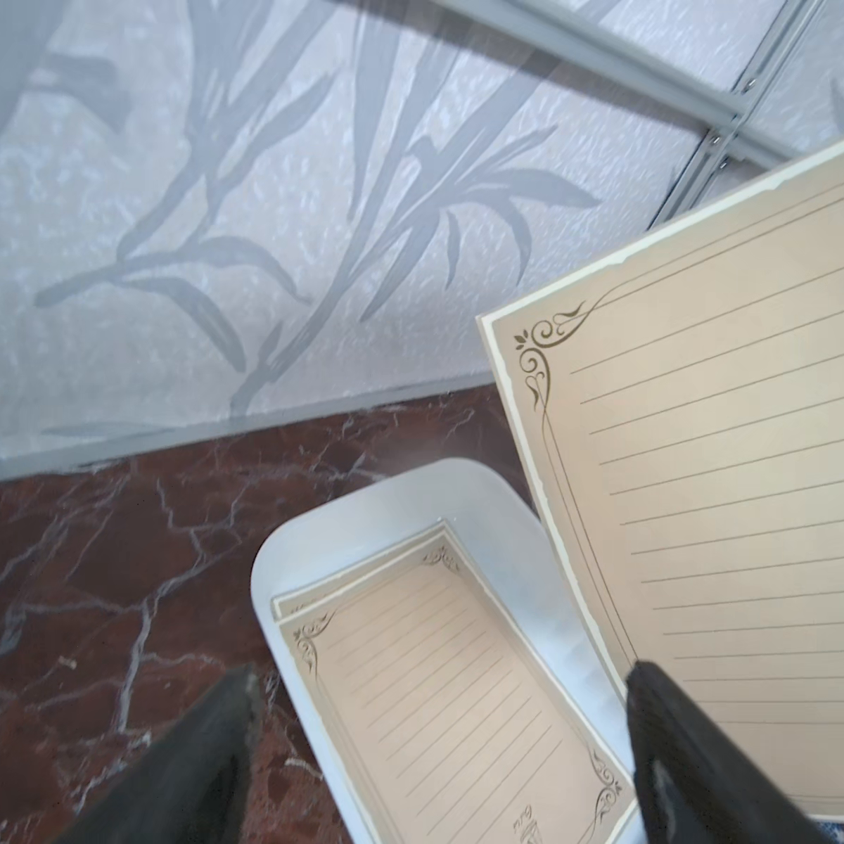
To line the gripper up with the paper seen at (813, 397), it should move 149 millimetres to the right and 10 millimetres up.
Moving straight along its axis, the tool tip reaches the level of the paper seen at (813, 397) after 111 millimetres.
